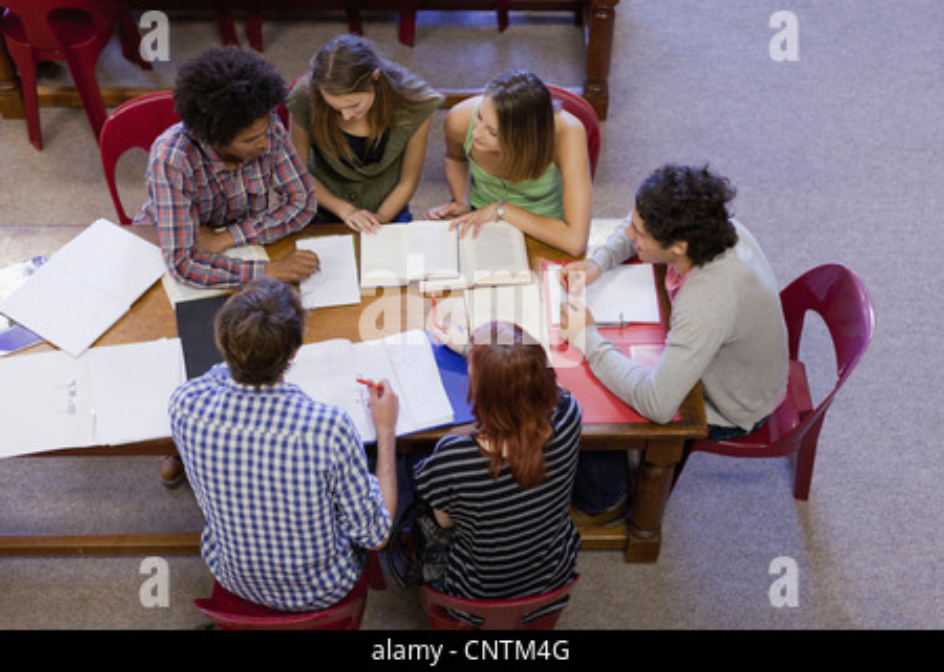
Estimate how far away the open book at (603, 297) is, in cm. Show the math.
Edges: (546, 295), (657, 295)
Real span: about 27.6 cm
Span in the image = 657 - 546 = 111 px
Focal length: about 940 px
Depth = focal length * real span / span in the image = 940 * 27.6 / 111 = 233.7 cm
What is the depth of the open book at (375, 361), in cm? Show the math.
Edges: (286, 380), (442, 381)
Real span: about 36.0 cm
Span in the image = sqrt((442 - 286)^2 + (381 - 380)^2) = 156 px
Depth = focal length * real span / span in the image = 940 * 36.0 / 156 = 216.9 cm
